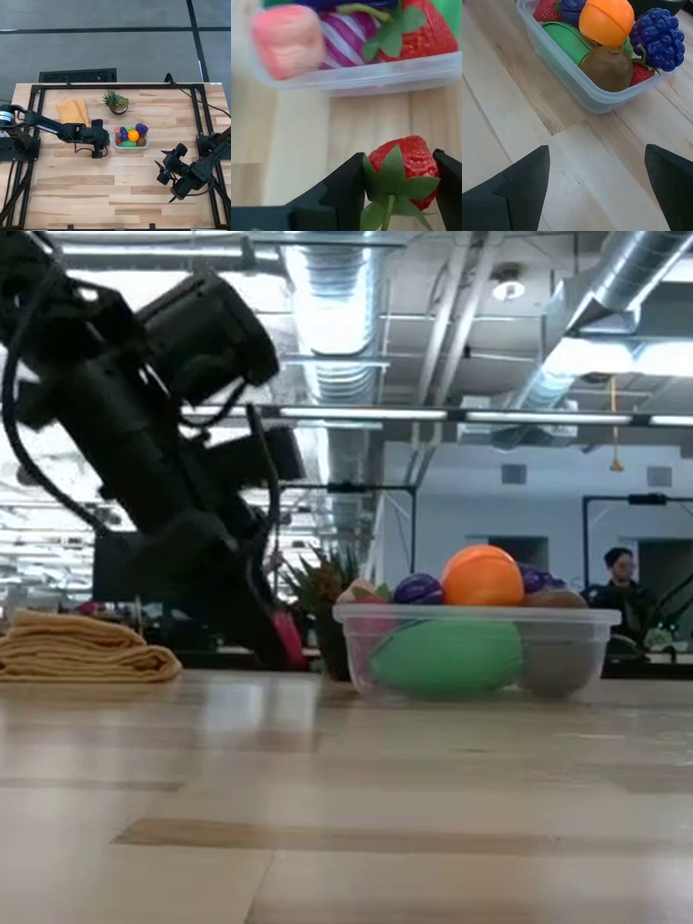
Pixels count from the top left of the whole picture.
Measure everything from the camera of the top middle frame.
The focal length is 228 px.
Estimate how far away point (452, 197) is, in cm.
8.0
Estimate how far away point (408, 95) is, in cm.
14.6
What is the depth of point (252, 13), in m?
0.202
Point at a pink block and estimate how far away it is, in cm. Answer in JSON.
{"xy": [287, 40], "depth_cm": 8.9}
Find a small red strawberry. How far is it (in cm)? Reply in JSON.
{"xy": [407, 162], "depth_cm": 8.7}
